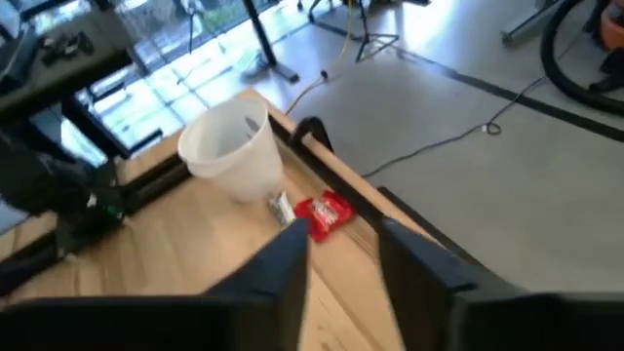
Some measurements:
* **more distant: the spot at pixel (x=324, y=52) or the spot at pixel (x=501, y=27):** The spot at pixel (x=324, y=52)
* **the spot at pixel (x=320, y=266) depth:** 0.4 metres
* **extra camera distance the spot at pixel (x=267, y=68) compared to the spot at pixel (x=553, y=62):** 1.0 metres
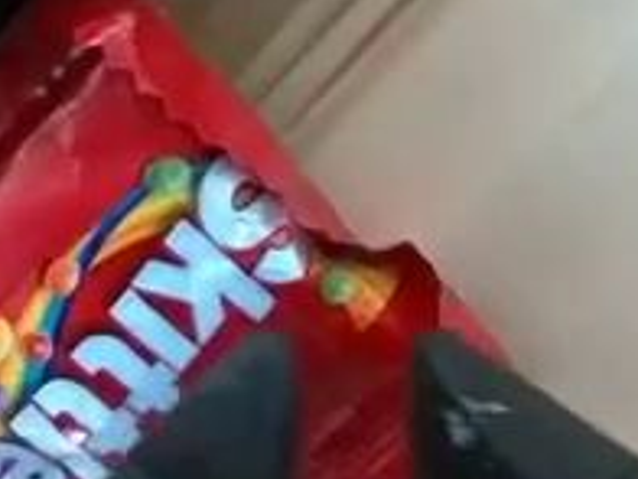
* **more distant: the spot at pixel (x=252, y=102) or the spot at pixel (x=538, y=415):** The spot at pixel (x=252, y=102)
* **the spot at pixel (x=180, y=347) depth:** 0.1 metres
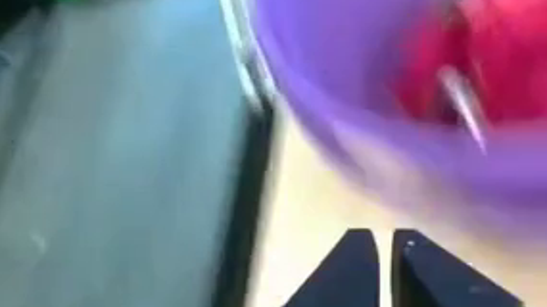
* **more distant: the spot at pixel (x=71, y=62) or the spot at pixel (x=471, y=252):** The spot at pixel (x=71, y=62)
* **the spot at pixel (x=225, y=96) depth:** 0.4 metres
